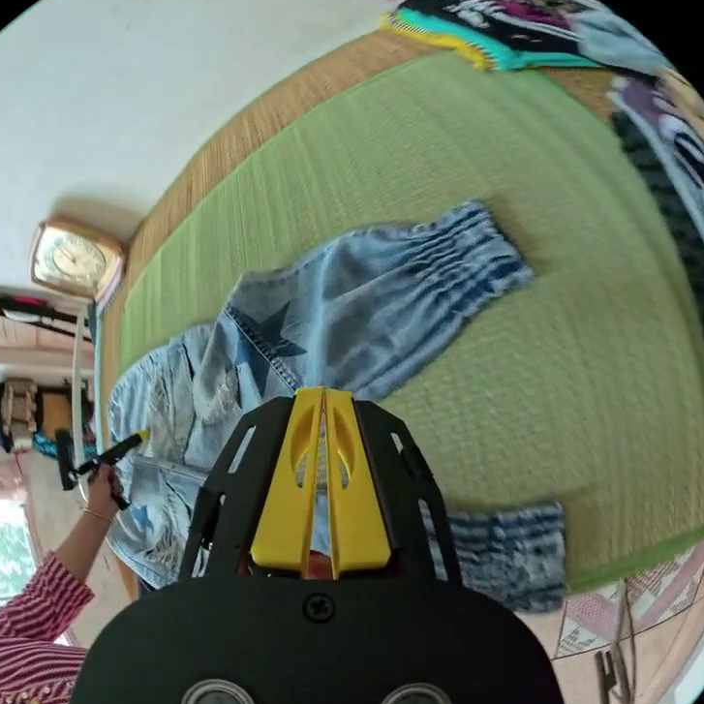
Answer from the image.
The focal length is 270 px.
Prompt: Can you tell if the point at (282, 330) is closer to the camera than the point at (191, 438)?
A: No B: Yes
Response: B

Prompt: Checking: how far is the point at (474, 250) from the point at (386, 249)?
A: 0.04 metres B: 0.09 metres C: 0.01 metres D: 0.02 metres
Response: B

Prompt: What's the straight distance from the point at (282, 330) over to the point at (408, 182)?
A: 0.24 metres B: 0.15 metres
Response: A

Prompt: From where this photo was taken, how far away is the point at (474, 250)?
A: 0.38 metres B: 0.24 metres C: 0.16 metres
Response: B

Prompt: How far away does the point at (352, 375) sit from the point where this was shot?
A: 0.39 metres B: 0.81 metres C: 0.56 metres D: 0.27 metres
Response: D

